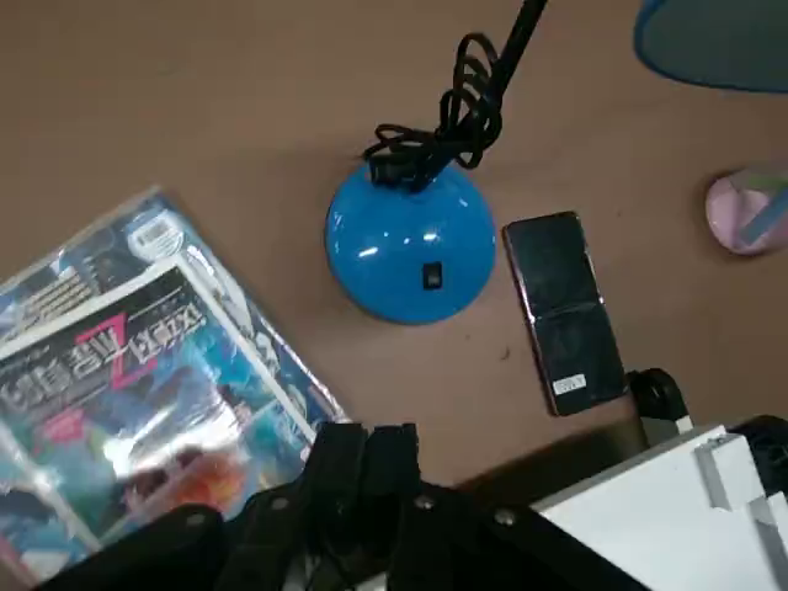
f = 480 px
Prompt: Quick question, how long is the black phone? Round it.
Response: 7 inches.

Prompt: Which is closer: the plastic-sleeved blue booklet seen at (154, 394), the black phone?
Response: The plastic-sleeved blue booklet.

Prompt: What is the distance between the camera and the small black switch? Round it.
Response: 14 inches.

